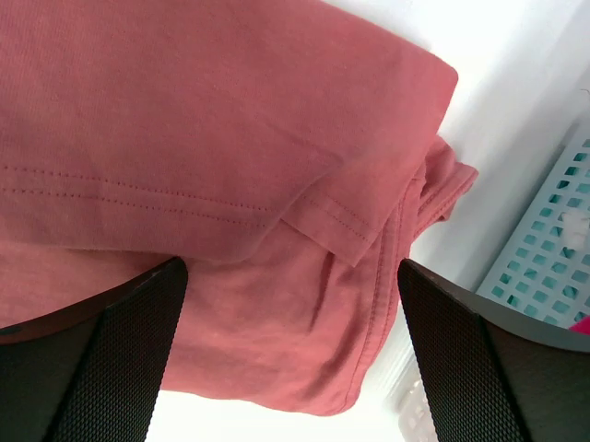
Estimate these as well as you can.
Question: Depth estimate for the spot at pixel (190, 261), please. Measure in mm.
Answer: 149

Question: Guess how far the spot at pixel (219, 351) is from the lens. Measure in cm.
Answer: 17.0

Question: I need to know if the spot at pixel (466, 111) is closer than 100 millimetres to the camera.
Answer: Nope

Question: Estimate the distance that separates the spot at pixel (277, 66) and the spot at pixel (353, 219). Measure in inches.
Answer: 2.9

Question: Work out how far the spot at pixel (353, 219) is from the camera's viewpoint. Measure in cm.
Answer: 16.7

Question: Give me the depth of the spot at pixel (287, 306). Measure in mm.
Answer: 169

